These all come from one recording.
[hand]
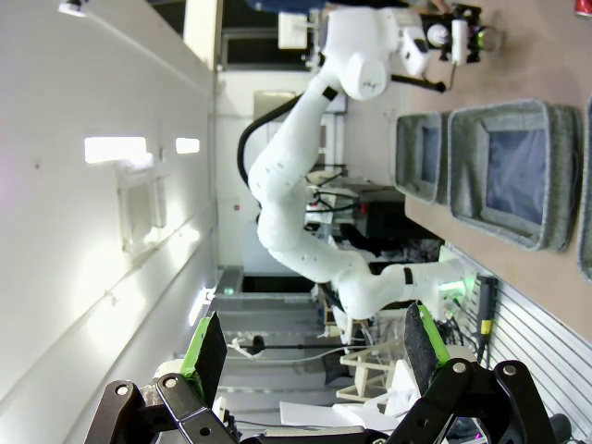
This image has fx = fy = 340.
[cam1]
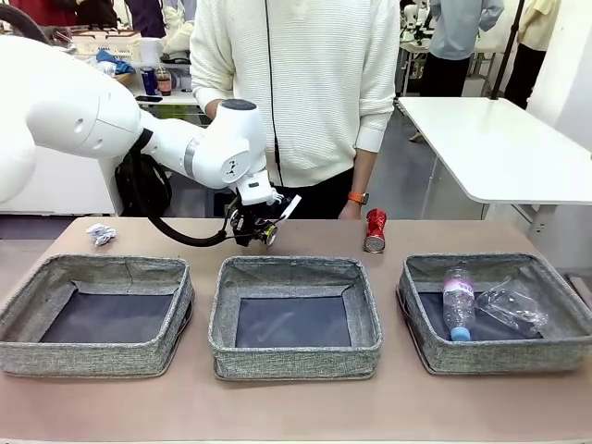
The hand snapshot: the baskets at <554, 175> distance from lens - 0.4 m.
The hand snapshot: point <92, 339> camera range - 2.1 m.
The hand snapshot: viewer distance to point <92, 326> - 2.1 m.
